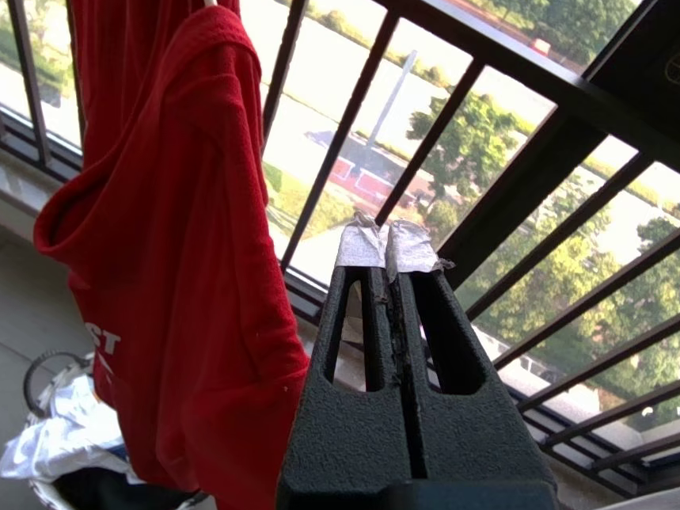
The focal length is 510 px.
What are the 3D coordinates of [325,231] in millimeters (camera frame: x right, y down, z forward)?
(-32, -48, 1075)

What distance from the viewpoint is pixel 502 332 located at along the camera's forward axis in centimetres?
102.3

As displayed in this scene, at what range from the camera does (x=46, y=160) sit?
1172 mm

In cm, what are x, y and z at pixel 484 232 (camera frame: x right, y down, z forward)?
(24.1, -3.7, 86.6)

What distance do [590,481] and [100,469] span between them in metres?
1.033

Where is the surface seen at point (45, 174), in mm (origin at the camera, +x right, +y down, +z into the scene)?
(-690, -187, 1194)

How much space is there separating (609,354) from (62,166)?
122.9cm

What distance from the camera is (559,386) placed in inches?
41.24

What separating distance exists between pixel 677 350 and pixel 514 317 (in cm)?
27.6

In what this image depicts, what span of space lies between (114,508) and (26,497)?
39.0cm

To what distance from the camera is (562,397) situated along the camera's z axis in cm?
111.5

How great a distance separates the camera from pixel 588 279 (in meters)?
0.862

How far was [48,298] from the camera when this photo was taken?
1.379 meters

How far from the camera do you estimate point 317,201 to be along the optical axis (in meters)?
1.015

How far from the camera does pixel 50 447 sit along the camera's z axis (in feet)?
3.007

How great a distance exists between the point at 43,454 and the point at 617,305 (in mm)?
1036

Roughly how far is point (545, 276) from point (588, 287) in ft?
0.238

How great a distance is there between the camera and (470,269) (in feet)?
3.100
